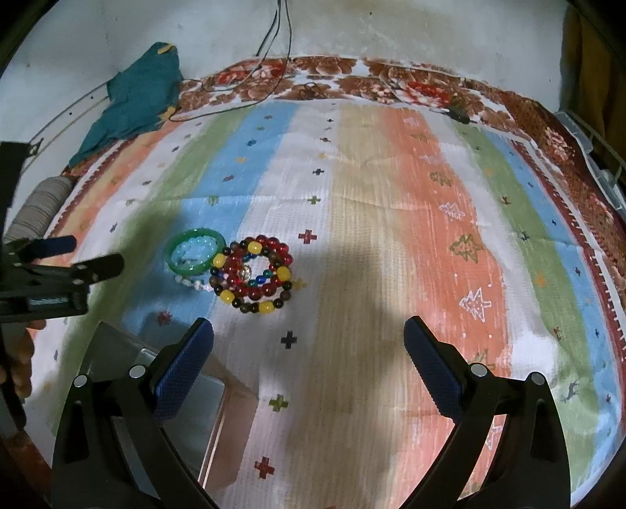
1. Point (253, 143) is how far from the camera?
Approximately 40.4 cm.
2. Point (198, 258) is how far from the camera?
Approximately 25.5 cm.
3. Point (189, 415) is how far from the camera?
Approximately 10.5 cm.
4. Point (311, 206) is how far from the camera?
Approximately 28.7 cm.
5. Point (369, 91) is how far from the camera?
Approximately 55.7 cm.
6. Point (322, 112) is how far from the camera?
Approximately 47.9 cm.
